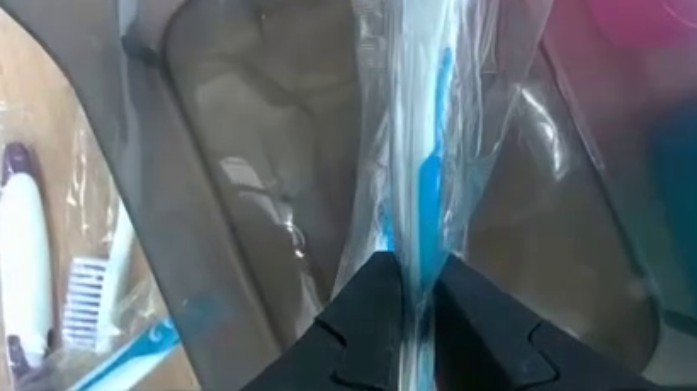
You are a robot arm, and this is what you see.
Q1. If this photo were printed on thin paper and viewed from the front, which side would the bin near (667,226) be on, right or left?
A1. Right

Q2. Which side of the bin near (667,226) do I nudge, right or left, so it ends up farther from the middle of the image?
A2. Left

